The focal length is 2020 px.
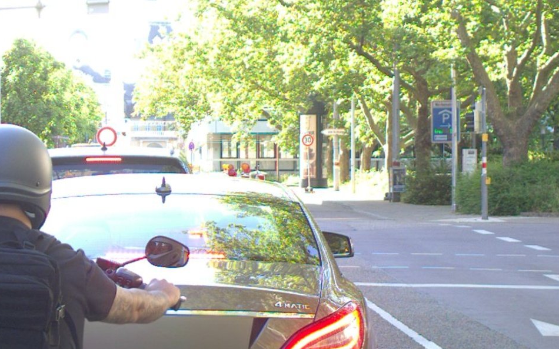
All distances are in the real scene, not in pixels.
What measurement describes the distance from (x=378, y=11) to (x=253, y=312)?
62635 millimetres

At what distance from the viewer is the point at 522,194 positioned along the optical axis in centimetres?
5546

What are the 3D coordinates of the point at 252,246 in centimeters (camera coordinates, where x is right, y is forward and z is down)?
(-12, 891, 32)

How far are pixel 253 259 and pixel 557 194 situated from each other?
4666 centimetres

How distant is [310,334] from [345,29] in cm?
6403

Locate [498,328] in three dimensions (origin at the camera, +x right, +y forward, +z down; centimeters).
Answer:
(200, 1862, 140)

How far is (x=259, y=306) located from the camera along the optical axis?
26.2ft

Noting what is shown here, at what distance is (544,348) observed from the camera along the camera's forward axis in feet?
54.9

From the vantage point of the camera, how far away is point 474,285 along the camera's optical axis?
81.9 feet

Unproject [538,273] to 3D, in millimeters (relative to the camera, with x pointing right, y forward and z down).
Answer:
(3528, 27766, 1342)

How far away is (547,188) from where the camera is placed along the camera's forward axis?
181 ft

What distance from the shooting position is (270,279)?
8297 mm

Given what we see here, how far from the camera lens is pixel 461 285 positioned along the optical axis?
982 inches

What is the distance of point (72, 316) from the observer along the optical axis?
501cm

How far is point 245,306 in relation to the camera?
7.99m
